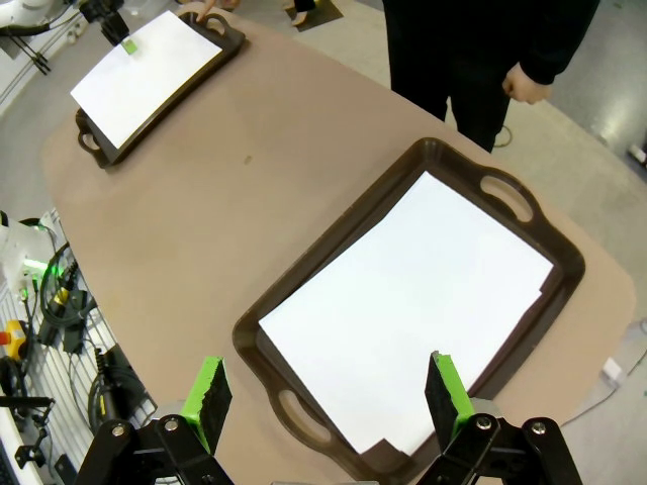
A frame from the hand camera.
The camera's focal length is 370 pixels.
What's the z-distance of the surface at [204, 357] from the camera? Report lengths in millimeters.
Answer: It's roughly 482 mm from the lens.
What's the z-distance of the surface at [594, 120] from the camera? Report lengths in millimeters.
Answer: Looks like 1319 mm.
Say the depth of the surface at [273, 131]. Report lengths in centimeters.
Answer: Roughly 57.3 cm.
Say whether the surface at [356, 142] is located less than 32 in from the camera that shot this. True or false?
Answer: true
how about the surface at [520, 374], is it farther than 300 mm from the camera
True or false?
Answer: true
